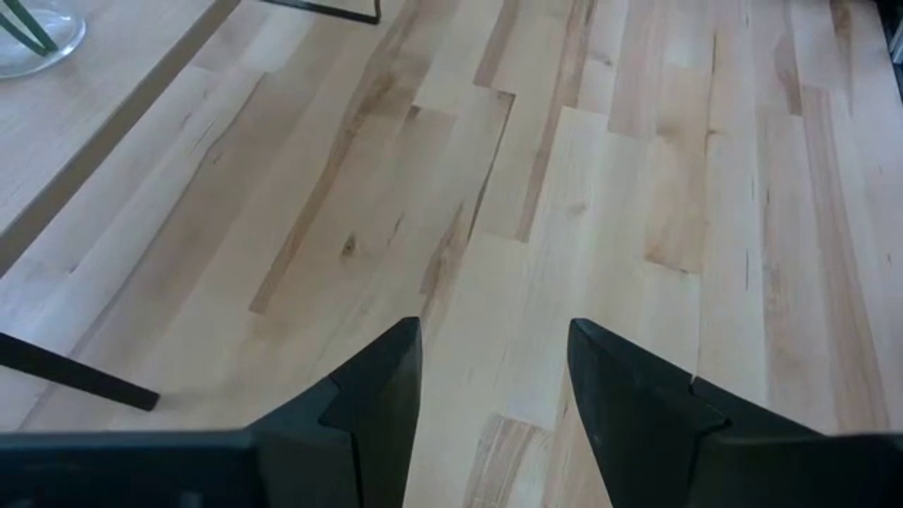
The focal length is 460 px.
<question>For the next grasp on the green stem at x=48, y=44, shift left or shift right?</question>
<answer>left</answer>
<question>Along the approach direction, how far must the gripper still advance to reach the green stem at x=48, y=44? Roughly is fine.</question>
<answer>0.14m</answer>
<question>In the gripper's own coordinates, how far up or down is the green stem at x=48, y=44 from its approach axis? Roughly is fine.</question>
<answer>up by 0.08m</answer>
